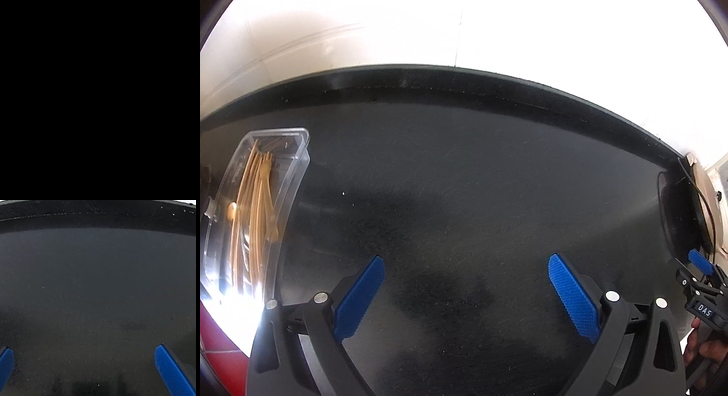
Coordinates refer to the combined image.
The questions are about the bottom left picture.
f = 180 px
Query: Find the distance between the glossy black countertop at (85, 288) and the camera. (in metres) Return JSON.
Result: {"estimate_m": 0.228}
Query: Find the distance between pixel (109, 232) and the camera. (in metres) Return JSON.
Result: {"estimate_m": 0.287}
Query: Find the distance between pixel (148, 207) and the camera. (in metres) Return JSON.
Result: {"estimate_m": 0.301}
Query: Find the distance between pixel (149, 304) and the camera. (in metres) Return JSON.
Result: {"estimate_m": 0.218}
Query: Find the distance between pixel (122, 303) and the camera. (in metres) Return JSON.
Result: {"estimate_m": 0.218}
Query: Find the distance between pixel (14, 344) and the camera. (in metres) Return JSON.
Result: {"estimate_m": 0.186}
